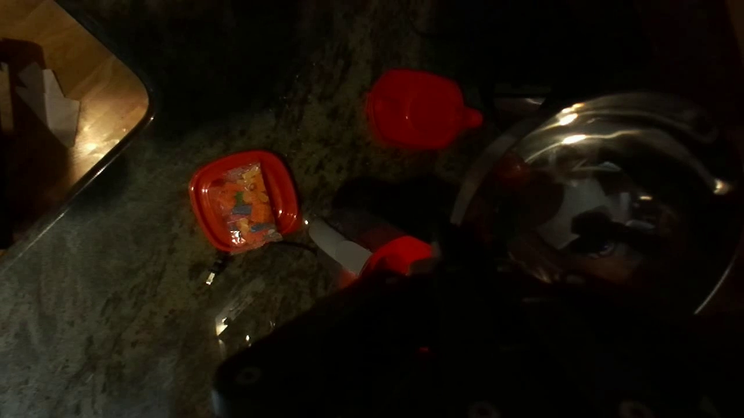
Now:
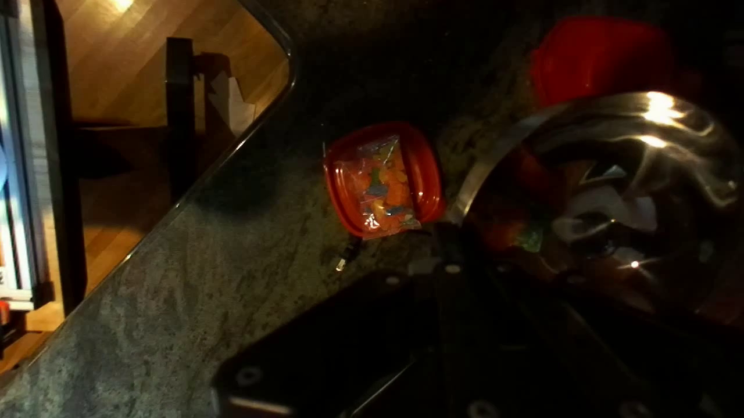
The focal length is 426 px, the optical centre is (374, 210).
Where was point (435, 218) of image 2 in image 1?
[294, 230]
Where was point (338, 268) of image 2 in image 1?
[208, 281]
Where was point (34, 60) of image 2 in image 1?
out of view
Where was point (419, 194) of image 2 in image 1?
[279, 211]
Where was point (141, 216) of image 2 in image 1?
out of view
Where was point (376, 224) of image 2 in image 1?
[243, 240]
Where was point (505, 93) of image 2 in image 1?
[347, 125]
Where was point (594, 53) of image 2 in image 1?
[411, 97]
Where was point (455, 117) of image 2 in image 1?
[307, 145]
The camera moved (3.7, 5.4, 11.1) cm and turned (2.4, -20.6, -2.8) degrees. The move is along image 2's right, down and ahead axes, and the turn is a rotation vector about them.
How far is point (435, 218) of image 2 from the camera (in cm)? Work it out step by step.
In image 1: (294, 230)
Lens distortion: small
Corrected for the turn = (294, 230) rotated by (-2.4, 20.6, 2.8) degrees = (447, 248)
Shift in y = 248 - 218 = 30 px
Pixels from centre = 248 - 210 = 38 px
Depth = (focal length * move down - pixels from centre * move ahead) / shift = (426 * 5.4 - 38 * 11.1) / 30 = (2300.4 - 421.8) / 30 = 1878.6 / 30 = 62.6 cm
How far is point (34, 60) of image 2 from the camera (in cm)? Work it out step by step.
In image 1: out of view, so can't triangulate
Estimated depth ≈ 67.5 cm
